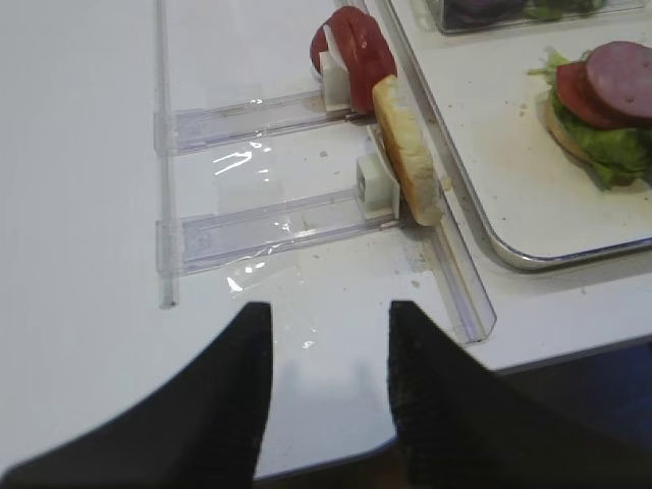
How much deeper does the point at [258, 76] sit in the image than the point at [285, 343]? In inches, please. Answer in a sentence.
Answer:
It's 4.8in farther away.
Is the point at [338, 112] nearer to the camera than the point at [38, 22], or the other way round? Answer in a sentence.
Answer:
Pretty sure it's the point at [338, 112].
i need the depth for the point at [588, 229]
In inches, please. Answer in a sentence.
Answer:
The point at [588, 229] sits about 12.8in away.
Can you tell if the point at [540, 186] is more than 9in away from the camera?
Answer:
Yes
